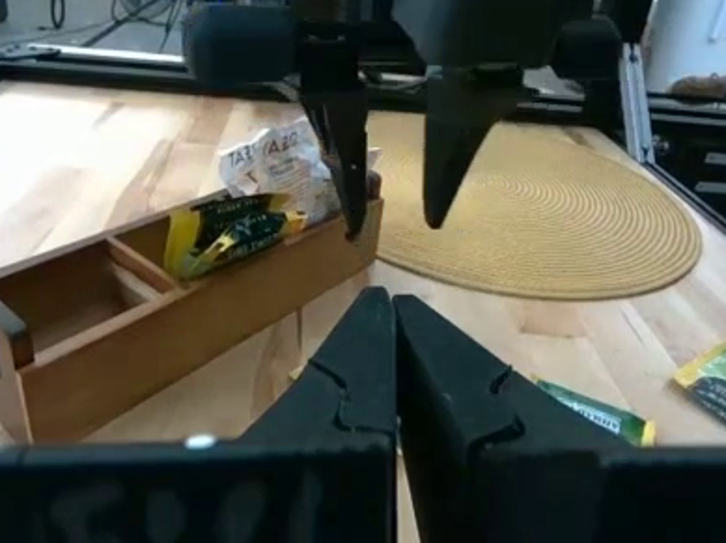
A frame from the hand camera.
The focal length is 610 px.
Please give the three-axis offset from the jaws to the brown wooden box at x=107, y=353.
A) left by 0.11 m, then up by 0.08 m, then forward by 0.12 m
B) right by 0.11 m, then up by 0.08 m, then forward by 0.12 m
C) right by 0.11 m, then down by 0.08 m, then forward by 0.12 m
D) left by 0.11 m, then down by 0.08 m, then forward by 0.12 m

D

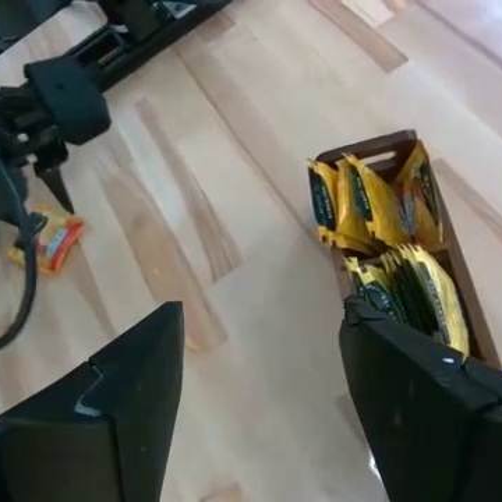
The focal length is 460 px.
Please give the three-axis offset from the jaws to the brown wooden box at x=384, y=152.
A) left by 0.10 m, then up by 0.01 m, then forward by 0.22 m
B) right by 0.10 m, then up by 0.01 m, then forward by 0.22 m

B

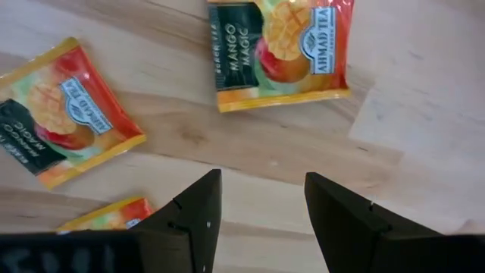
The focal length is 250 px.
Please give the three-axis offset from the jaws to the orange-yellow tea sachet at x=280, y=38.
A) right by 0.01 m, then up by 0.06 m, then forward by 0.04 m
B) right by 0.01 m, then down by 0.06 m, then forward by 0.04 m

A

